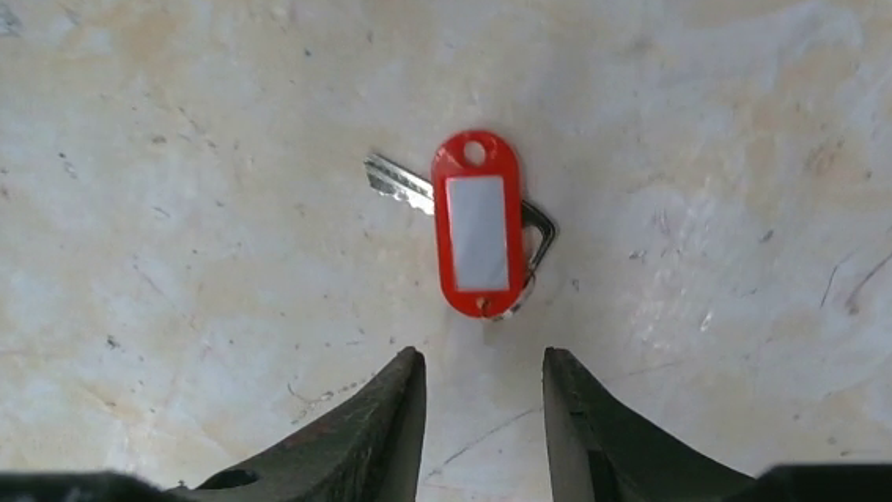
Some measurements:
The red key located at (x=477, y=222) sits 0.036m from the gripper's fingertips.
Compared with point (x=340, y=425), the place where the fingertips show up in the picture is higher.
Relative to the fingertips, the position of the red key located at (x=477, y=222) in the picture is higher.
